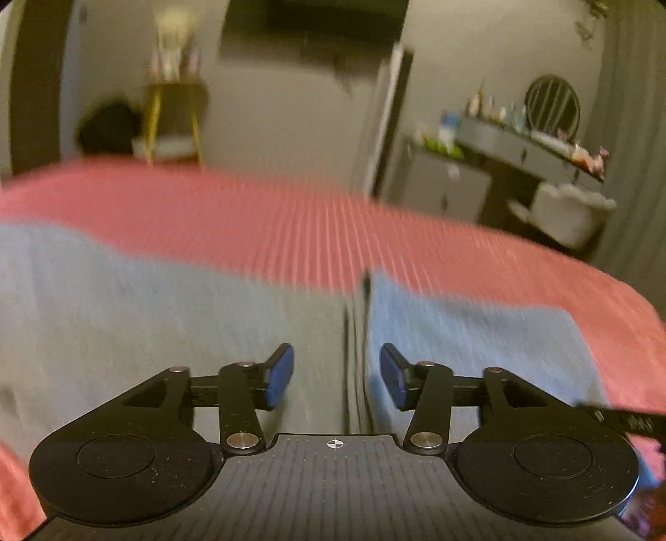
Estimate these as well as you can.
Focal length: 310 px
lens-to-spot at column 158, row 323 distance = 21 centimetres
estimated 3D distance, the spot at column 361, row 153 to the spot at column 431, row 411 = 181 centimetres
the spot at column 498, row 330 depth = 26 centimetres
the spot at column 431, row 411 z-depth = 7 centimetres
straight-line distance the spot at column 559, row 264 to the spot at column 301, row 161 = 154 centimetres
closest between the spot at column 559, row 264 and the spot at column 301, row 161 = The spot at column 559, row 264
